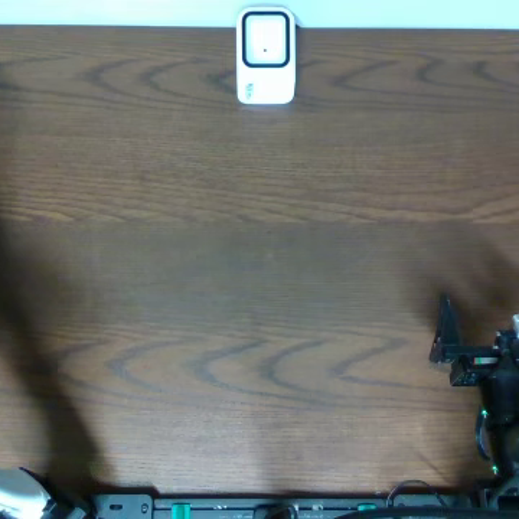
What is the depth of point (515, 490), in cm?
63.3
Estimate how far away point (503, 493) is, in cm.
65.0
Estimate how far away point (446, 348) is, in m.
0.702
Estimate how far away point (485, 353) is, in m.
0.697
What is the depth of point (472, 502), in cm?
70.3
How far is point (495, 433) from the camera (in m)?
0.682
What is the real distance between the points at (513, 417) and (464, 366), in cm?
6.8
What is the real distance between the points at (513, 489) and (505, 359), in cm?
13.1
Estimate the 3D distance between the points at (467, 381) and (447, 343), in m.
0.062
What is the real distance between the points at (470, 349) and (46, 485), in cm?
47.4
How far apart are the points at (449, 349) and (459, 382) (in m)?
0.060
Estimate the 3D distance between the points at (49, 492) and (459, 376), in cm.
45.6
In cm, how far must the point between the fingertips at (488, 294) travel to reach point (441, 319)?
6.2
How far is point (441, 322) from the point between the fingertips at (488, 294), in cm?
6.3
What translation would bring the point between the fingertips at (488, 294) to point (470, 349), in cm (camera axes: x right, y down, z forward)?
-4.2, 5.5, -6.4
